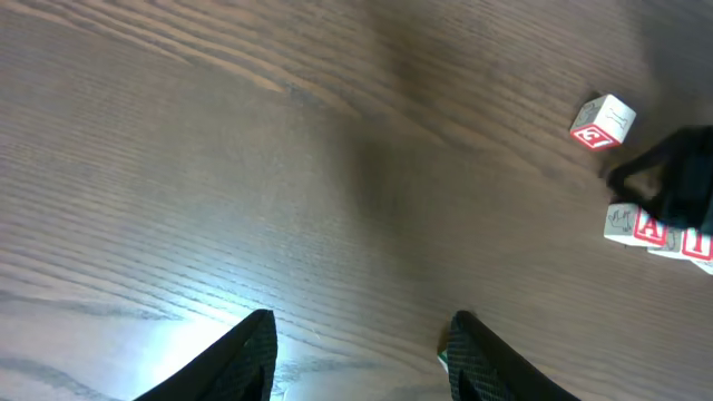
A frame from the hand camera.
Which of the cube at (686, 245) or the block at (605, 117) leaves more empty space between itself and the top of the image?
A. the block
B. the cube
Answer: B
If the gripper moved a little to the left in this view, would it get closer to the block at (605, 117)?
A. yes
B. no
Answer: B
